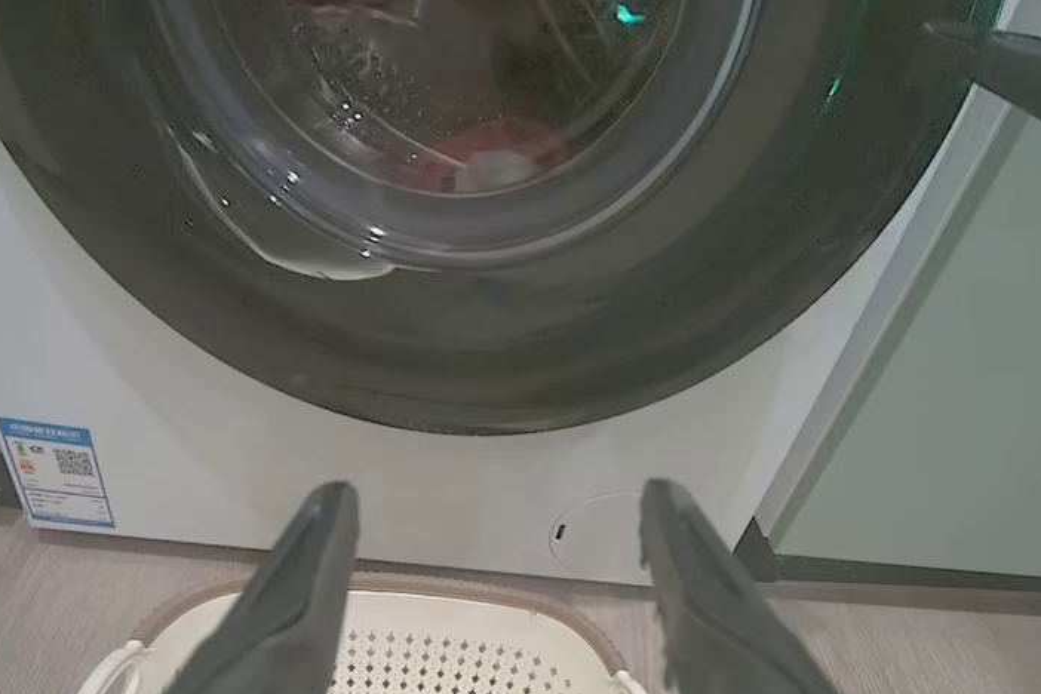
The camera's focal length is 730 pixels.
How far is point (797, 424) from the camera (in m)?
0.55
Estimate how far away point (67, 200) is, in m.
0.40
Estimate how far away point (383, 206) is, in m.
0.45
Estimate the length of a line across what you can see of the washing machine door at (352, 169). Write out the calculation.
Real span ≈ 48.1 cm
Edge pixels: (20, 169), (924, 169)
Span in pixels = 924 - 20 = 904 px
